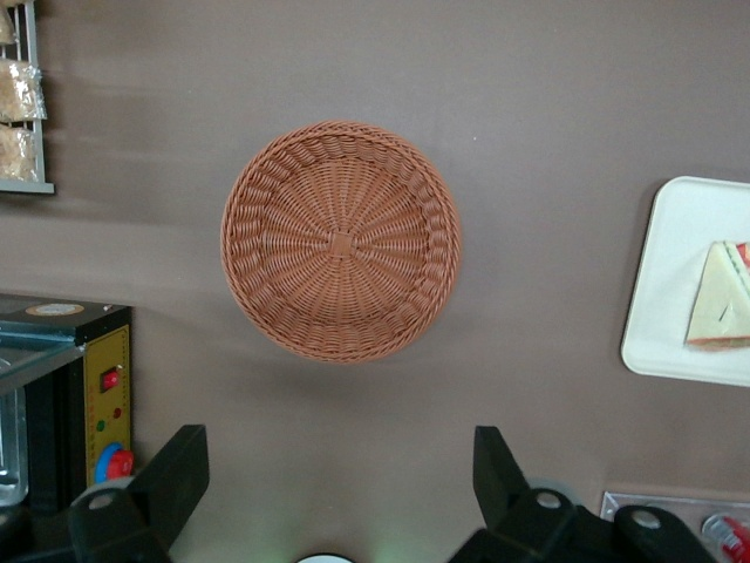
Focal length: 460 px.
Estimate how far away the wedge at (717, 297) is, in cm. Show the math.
Physical size ≈ 14.6 cm
Opposite edges: (717, 242), (717, 348)
Apparent size = 348 − 242 = 106 px
Depth = focal length × physical size ÷ apparent size = 460 × 14.6 ÷ 106 = 63.4 cm
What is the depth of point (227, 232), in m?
0.553
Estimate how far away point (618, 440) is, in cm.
64.5
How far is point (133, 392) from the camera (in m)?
0.651
